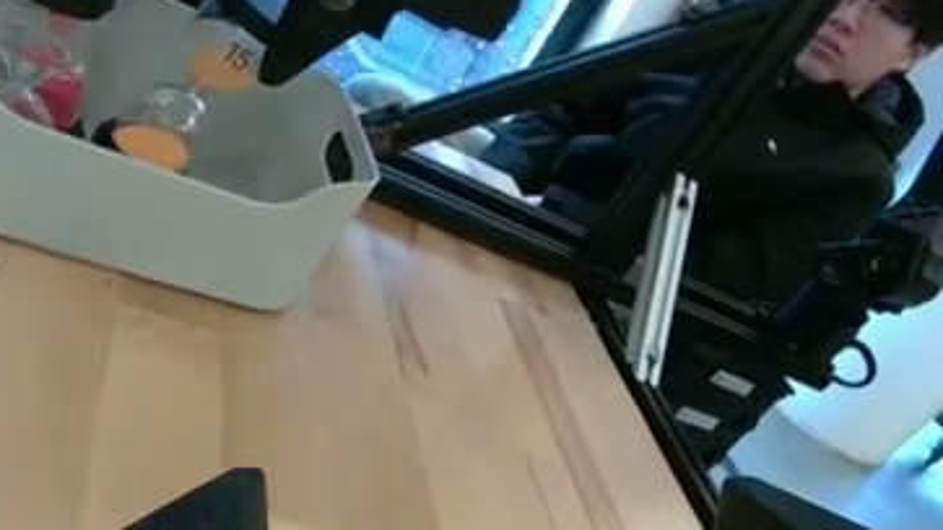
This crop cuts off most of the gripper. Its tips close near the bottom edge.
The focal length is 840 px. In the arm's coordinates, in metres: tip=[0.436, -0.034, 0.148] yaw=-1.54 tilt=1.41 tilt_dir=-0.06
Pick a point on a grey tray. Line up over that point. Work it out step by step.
Grey tray: pixel (133, 214)
Where the gripper would land: below the image
Gap right in the image ≈ -0.083 m
Gap up in the image ≈ 0.247 m
Image right, in the arm's axes = (cos(yaw), sin(yaw)) = (cos(-1.54), sin(-1.54)) = (0.031, -1.000)
Image up, in the arm's axes = (-sin(yaw), cos(yaw)) = (1.000, 0.031)
Move = gap right × image right + gap up × image up = -0.083 × (0.031, -1.000) + 0.247 × (1.000, 0.031) = (0.244, 0.091) m
New position = tip + move = (0.436, -0.034) + (0.244, 0.091) = (0.680, 0.057) m
Length of the move = √(0.244² + 0.091²) = 0.260 m
Lined up before the move (within 0.02 m)? 0.260 ≥ 0.02, so no
